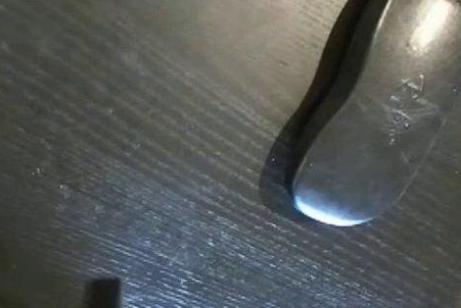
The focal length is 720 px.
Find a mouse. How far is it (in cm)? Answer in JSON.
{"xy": [372, 125], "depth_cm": 44.2}
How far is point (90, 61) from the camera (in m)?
0.448
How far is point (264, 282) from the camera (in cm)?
51.5
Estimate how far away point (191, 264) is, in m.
0.503
